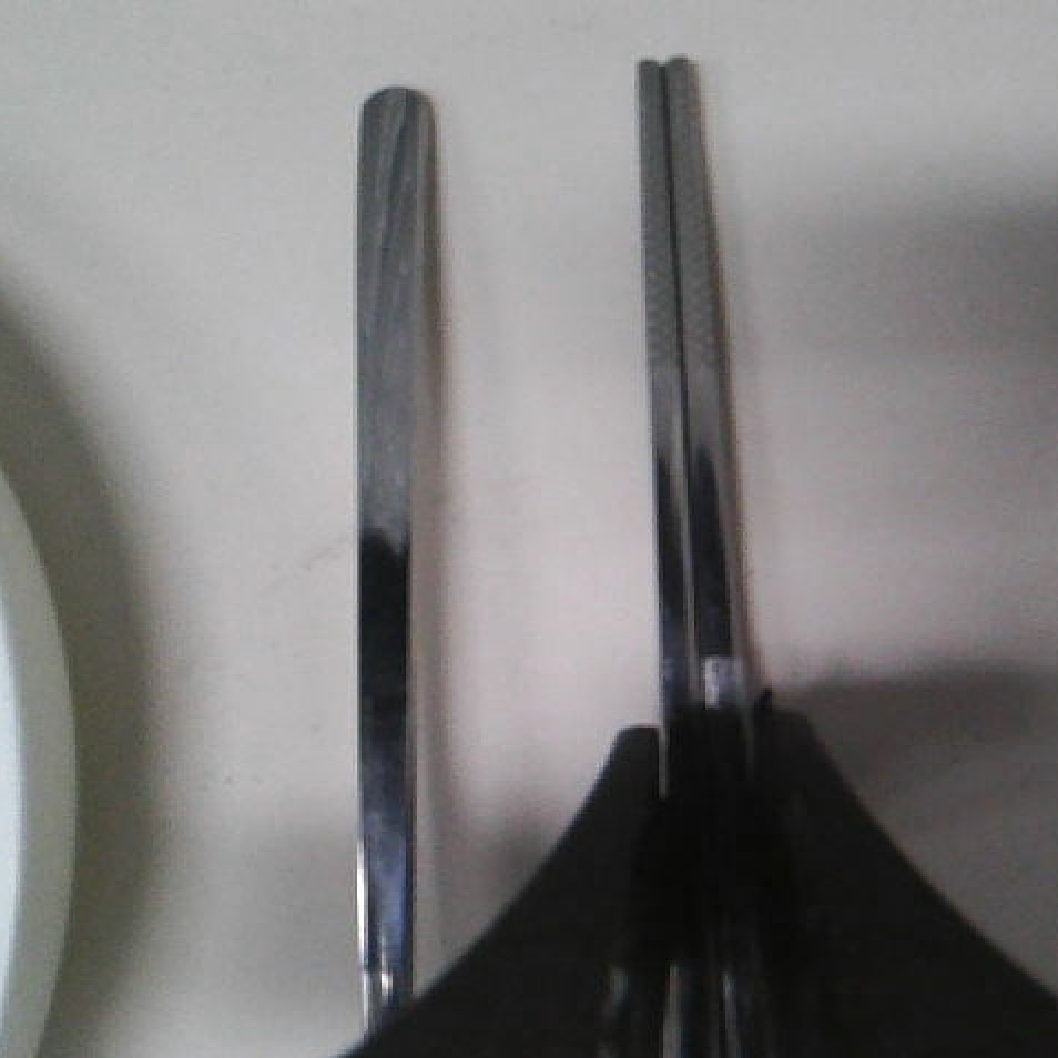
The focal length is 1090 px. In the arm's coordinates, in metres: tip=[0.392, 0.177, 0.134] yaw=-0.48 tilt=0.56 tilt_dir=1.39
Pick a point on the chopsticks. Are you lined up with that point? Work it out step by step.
Chopsticks: at (684, 378)
Going straight down, the gripper lands at: (726, 804)
Gap right in the picture ≈ -0.006 m
Gap up in the picture ≈ 0.050 m
Picture right, in the arm's axes = (cos(yaw), sin(yaw)) = (cos(-0.48), sin(-0.48)) = (0.887, -0.462)
Picture up, in the arm's axes = (-sin(yaw), cos(yaw)) = (0.462, 0.887)
Move = gap right × picture right + gap up × picture up = -0.006 × (0.887, -0.462) + 0.050 × (0.462, 0.887) = (0.018, 0.047) m
Target = tip + move = (0.392, 0.177) + (0.018, 0.047) = (0.410, 0.224) m
Length of the move = √(0.018² + 0.047²) = 0.050 m
Lined up (within 0.02 m)? 0.050 ≥ 0.02, so no
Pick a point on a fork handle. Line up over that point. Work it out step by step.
Fork handle: at (387, 535)
Going straight down, the gripper lands at: (726, 804)
Gap right in the picture ≈ -0.043 m
Gap up in the picture ≈ 0.031 m
Picture right, in the arm's axes = (cos(yaw), sin(yaw)) = (cos(-0.48), sin(-0.48)) = (0.887, -0.462)
Picture up, in the arm's axes = (-sin(yaw), cos(yaw)) = (0.462, 0.887)
Move = gap right × picture right + gap up × picture up = -0.043 × (0.887, -0.462) + 0.031 × (0.462, 0.887) = (-0.024, 0.047) m
Target = tip + move = (0.392, 0.177) + (-0.024, 0.047) = (0.368, 0.224) m
Length of the move = √((-0.024)² + 0.047²) = 0.053 m
Lined up to begin with (within 0.02 m)? 0.053 ≥ 0.02, so no
